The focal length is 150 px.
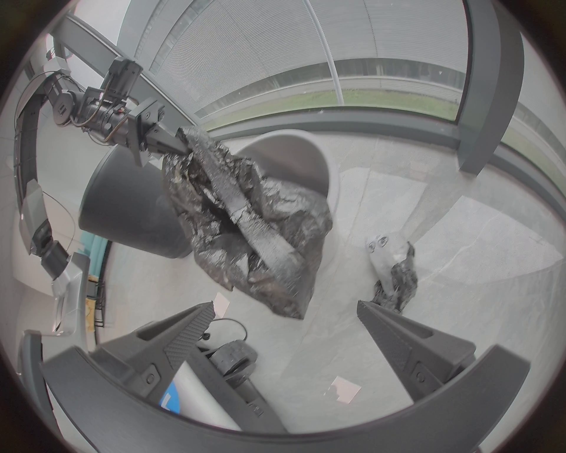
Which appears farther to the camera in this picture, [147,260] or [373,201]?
[147,260]

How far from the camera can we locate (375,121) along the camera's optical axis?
0.36 metres

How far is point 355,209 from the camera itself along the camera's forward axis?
14.03 inches

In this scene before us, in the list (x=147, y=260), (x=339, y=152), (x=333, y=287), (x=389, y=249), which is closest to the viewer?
(x=389, y=249)

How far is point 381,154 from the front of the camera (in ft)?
1.20

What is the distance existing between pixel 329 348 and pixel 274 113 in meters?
0.88

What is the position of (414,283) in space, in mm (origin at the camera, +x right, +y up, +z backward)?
(223, -94, -196)

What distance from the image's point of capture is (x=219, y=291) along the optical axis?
0.46 meters

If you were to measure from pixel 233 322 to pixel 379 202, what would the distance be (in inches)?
20.43

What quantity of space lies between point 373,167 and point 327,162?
0.30 meters

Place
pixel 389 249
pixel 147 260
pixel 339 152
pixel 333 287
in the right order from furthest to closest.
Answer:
pixel 147 260 > pixel 339 152 > pixel 333 287 > pixel 389 249

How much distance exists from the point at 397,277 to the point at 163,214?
653mm

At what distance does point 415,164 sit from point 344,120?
10.24 inches

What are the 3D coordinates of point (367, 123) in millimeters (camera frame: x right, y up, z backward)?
(264, 321, -376)

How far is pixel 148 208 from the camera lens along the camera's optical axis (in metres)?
0.39

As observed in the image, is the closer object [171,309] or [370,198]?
[370,198]

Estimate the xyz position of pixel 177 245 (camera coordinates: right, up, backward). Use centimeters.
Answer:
(-40.6, -7.0, -51.9)

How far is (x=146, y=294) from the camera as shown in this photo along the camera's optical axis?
0.71 meters

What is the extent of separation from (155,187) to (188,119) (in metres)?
0.74

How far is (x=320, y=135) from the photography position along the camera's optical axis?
491 millimetres

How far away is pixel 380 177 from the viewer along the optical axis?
0.35 meters

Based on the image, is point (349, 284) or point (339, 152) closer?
point (349, 284)

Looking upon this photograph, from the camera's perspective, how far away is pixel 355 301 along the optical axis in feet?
0.95
